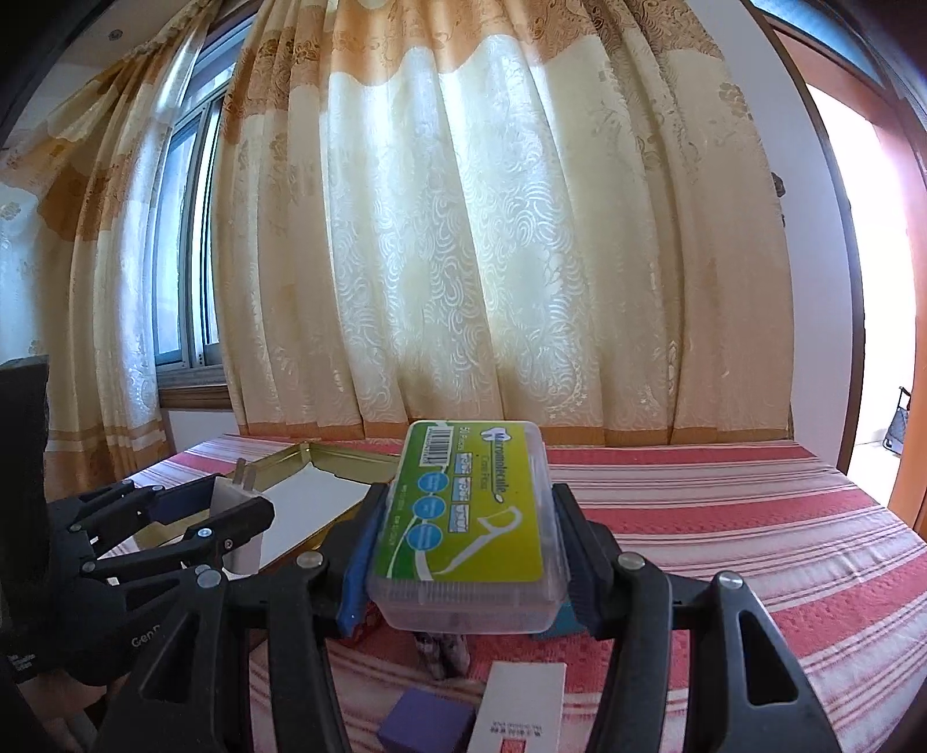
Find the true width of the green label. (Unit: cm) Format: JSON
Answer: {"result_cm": 4.2}
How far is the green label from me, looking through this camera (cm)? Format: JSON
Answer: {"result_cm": 9.6}
